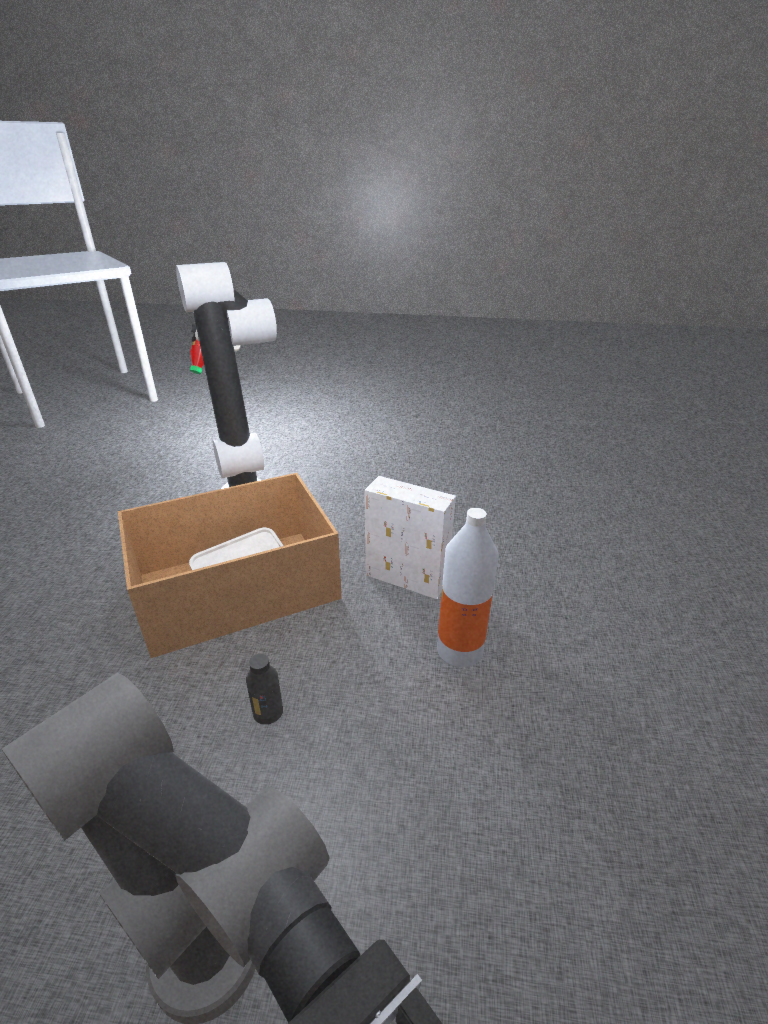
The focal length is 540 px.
Could you check which is nearer to the camera, the bottle seen at column 264, row 690 or the box seen at column 407, row 534? Answer in a sentence. Answer: The bottle is the nearer one.
Which one is farther, camera-wise: the point at column 679, row 722 or the point at column 182, row 560? Answer in a sentence. Answer: The farther one is the point at column 182, row 560.
Give me the range from the camera to the point at column 233, row 659. (in m) Tell me briefly. Answer: 1.00 metres.
How far off is the point at column 372, row 26 from whoever took this picture in m? Tell me briefly. Answer: Maybe 2.42 metres.
What's the camera's distance to the point at column 249, row 348 in m? Answer in a sentence. Answer: The depth is 2.54 metres.
distance camera the point at column 393, row 226
(in m) Answer in a sentence. Answer: It's 2.85 metres away.
